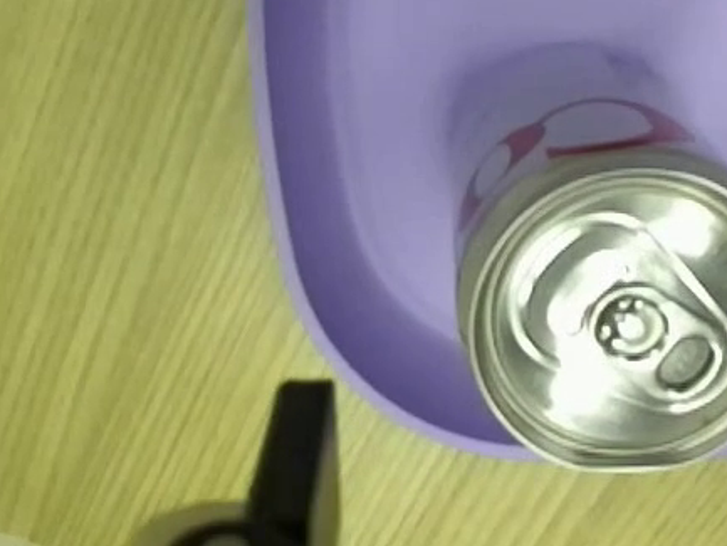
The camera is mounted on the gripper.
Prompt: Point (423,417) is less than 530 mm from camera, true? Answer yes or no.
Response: Yes.

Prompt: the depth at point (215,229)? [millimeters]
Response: Depth: 309 mm.

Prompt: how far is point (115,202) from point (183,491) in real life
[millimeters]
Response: Close to 82 mm.

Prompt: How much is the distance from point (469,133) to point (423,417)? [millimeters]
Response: It comes to 70 mm.

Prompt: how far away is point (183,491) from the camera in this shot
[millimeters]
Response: I'd say 335 mm.

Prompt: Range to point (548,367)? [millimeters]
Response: The camera is 194 mm from point (548,367).

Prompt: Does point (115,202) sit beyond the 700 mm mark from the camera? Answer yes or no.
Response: No.

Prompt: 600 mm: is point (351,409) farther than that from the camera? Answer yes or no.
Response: No.

